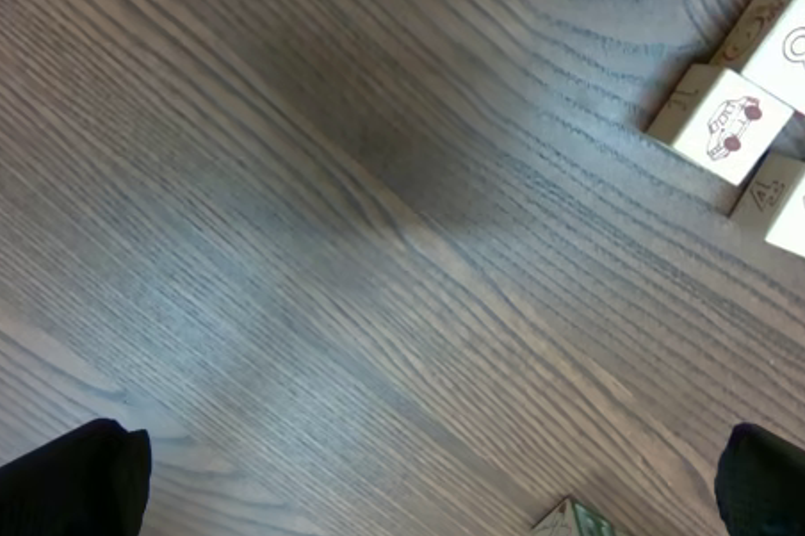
The loose cubes at (768, 98) is approximately 1.5 in in width.
